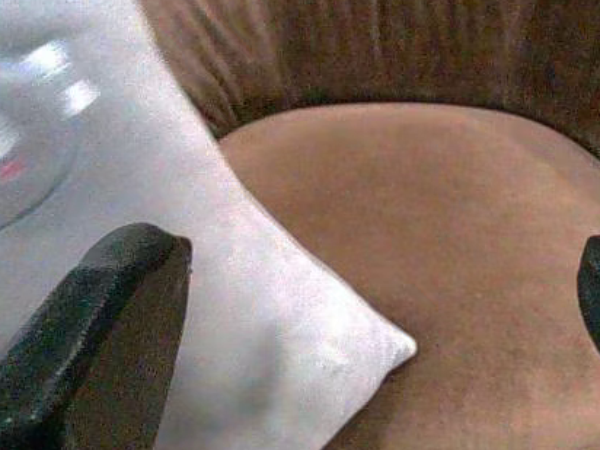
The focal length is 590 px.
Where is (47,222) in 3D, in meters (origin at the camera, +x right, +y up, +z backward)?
(-0.082, 0.001, -0.198)

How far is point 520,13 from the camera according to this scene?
70.0 cm

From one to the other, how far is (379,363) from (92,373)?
371 mm

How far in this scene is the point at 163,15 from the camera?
28.62 inches

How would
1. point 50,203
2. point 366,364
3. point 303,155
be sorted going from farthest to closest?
1. point 303,155
2. point 366,364
3. point 50,203

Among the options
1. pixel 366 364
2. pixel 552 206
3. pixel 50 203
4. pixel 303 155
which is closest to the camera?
pixel 50 203

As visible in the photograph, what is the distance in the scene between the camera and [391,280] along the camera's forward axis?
0.55m

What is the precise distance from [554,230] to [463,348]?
0.17 metres

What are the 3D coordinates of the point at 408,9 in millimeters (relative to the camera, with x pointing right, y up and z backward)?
(142, 283, -750)

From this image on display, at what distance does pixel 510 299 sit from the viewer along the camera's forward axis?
51.3cm

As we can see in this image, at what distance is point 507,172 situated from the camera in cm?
64.8

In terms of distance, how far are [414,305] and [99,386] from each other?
474mm

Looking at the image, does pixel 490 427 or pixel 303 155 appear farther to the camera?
pixel 303 155

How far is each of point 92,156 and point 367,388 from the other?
0.27 meters

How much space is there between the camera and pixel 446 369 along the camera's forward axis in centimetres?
48.5

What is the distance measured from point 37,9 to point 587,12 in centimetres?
61.6

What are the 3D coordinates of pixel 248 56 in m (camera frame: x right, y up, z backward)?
(-0.069, 0.228, -0.791)

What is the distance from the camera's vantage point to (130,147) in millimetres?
224

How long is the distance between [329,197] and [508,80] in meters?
0.31

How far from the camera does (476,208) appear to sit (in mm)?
600

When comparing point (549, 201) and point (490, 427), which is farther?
point (549, 201)

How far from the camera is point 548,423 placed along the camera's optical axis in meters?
0.46

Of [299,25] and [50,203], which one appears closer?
[50,203]
